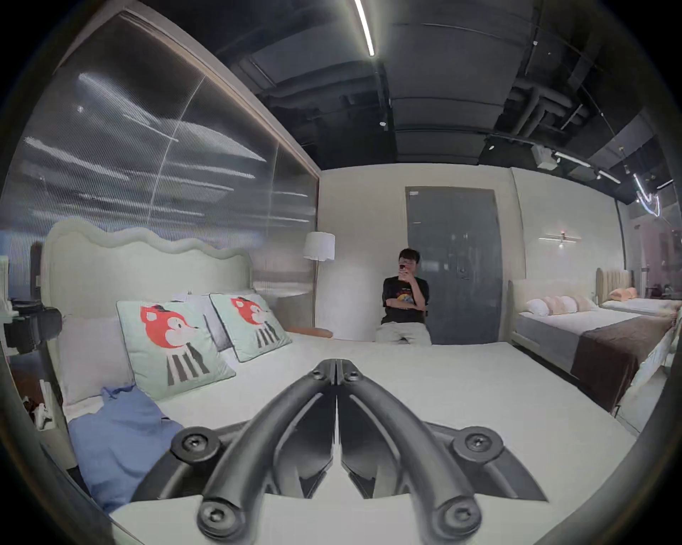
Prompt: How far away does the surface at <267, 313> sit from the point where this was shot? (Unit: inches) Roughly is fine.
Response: Depth: 47 inches.

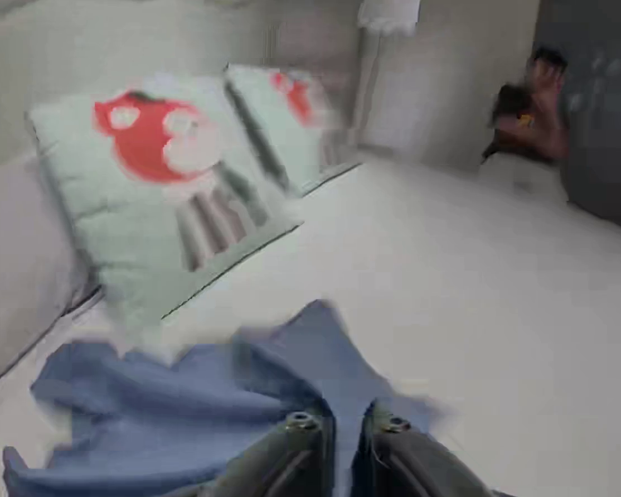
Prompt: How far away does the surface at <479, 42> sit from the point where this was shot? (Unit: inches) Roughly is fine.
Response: Depth: 78 inches.

